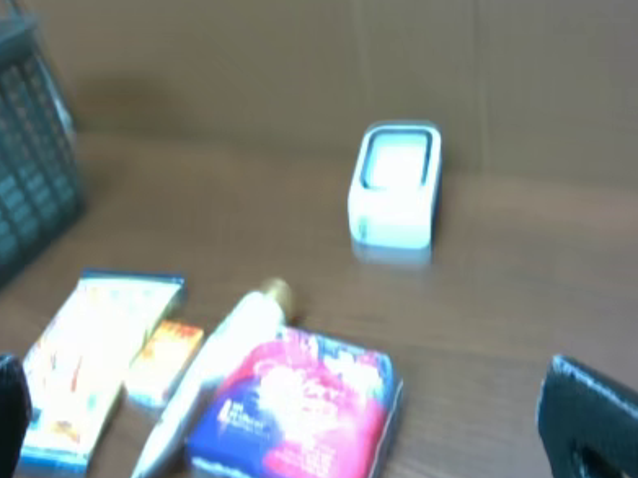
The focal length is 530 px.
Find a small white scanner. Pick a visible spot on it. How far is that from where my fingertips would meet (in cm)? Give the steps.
Where the fingertips would meet: pixel (279, 384), depth ~ 9.5 cm
Small white scanner: pixel (395, 181), depth ~ 56.7 cm
Forward = object depth - fingertip depth = 56.7 - 9.5 = 47.2 cm
Right of the fingertips ~ 12.3 cm
Down from the fingertips ~ -4.4 cm
Total distance = sqrt(forward**2 + right**2 + down**2) = sqrt(47.2**2 + 12.3**2 + (-4.4)**2) = 49.0 cm
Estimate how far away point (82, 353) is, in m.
0.512
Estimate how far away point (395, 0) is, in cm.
58.9
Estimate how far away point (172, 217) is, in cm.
73.1
